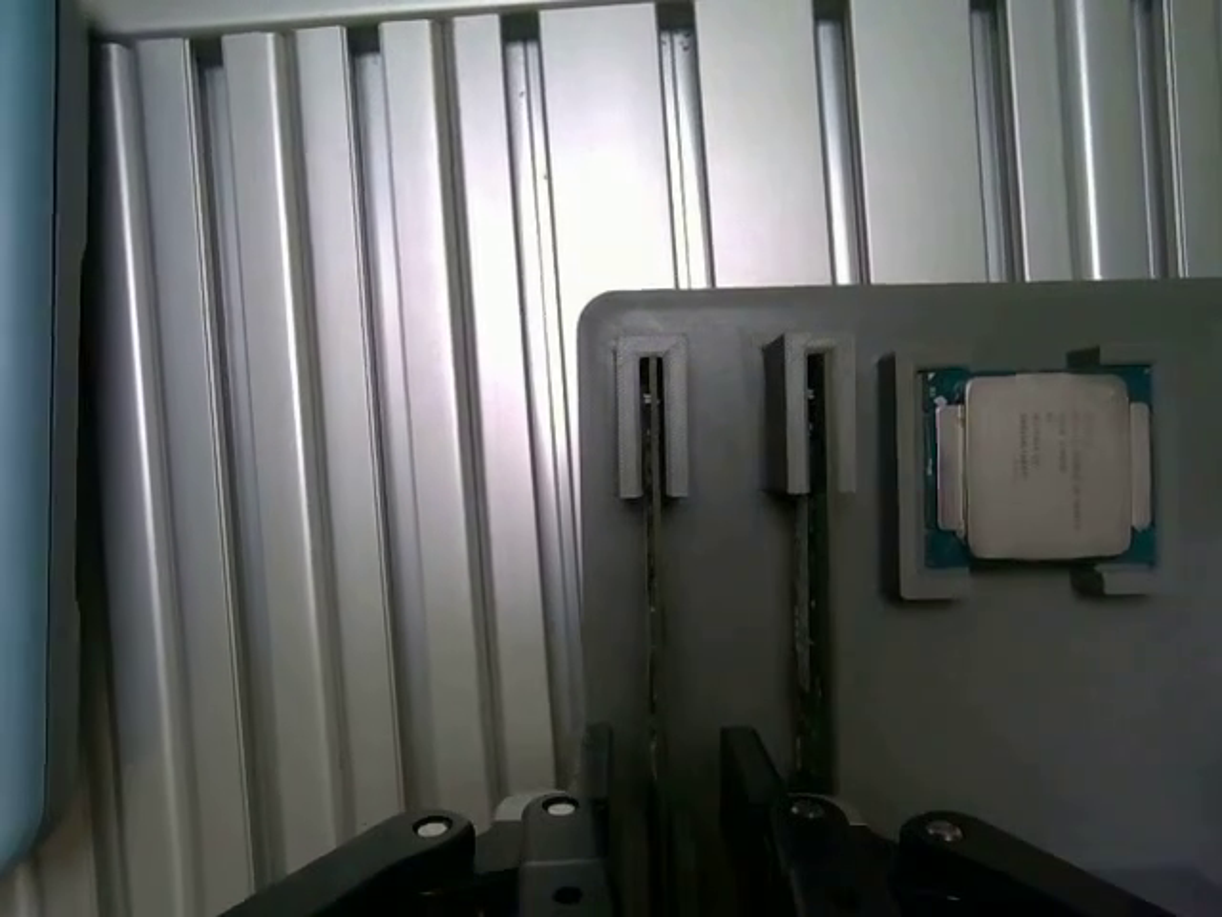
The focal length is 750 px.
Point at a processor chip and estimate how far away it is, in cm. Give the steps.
Location: (1041, 469)
Opposite edges: (1048, 373), (1048, 560)
Span in the image = 560 − 373 = 187 px
Real span ≈ 4.3 cm
Depth = focal length × real span / span in the image = 750 × 4.3 / 187 = 17.2 cm
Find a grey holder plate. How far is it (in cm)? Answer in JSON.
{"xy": [726, 671], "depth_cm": 18.3}
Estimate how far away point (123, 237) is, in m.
0.193
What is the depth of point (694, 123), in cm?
19.4
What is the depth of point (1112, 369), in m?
0.172
